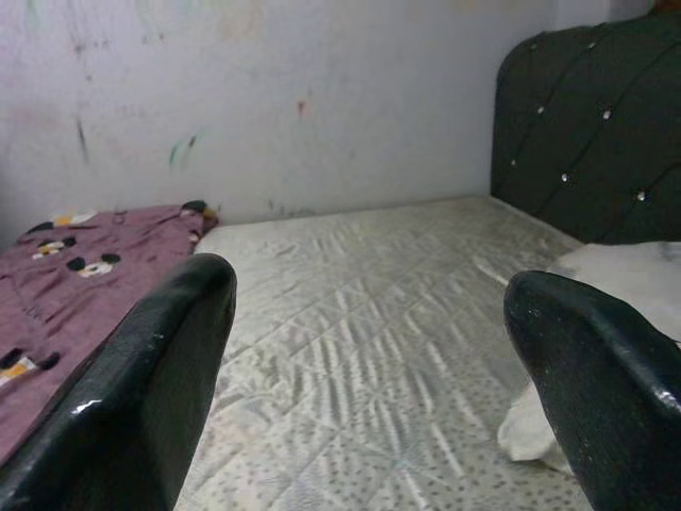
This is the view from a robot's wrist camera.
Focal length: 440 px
farther target (the point at (537,452), the point at (156,224)): the point at (156,224)
the point at (193,237) depth: 1354 mm
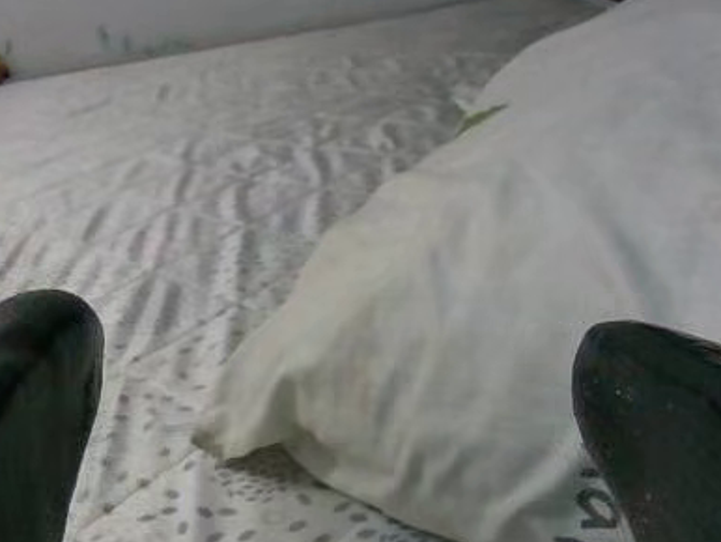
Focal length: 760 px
farther target (the point at (419,526), the point at (604,193)): the point at (419,526)
the point at (159,212) depth: 695 mm
